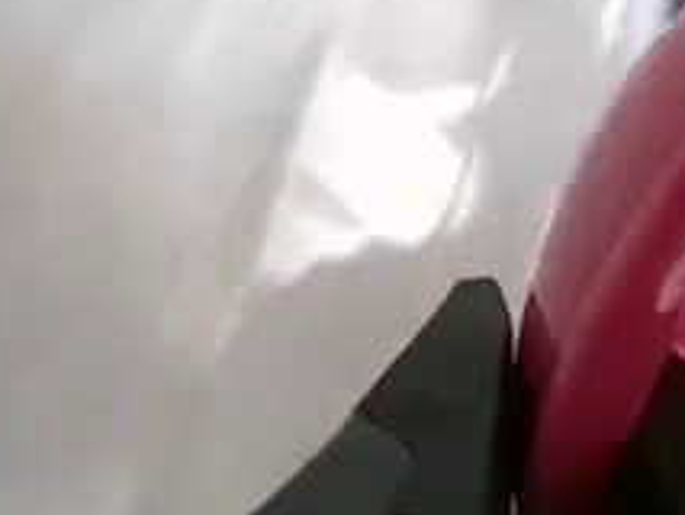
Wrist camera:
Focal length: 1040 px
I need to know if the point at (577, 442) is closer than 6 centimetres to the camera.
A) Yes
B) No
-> B) No
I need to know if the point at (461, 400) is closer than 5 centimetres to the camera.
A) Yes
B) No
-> B) No
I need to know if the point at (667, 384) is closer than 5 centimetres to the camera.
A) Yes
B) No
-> B) No
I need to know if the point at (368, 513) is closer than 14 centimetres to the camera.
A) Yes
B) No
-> A) Yes
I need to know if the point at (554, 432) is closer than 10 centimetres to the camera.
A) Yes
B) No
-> A) Yes
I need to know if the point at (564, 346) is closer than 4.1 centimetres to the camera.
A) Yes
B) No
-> B) No
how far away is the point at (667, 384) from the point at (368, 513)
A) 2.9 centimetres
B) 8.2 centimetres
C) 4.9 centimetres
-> A) 2.9 centimetres
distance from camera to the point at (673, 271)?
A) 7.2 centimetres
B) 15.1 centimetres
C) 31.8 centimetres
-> A) 7.2 centimetres
